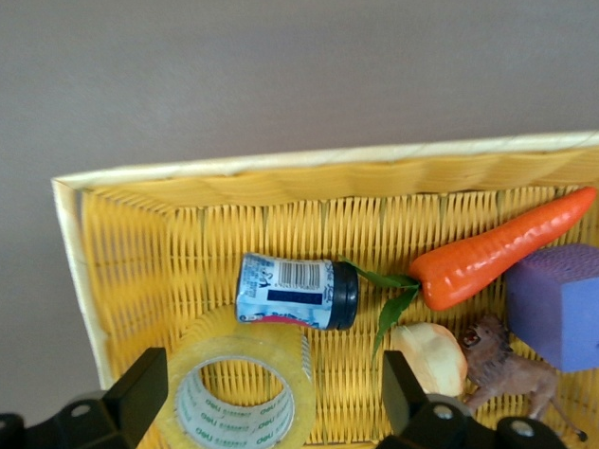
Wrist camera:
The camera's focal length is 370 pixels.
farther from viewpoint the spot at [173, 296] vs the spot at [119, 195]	spot at [173, 296]
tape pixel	[241, 392]
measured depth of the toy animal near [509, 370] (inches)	10.5
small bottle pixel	[296, 293]
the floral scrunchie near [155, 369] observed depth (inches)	no floral scrunchie visible
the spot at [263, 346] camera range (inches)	9.5
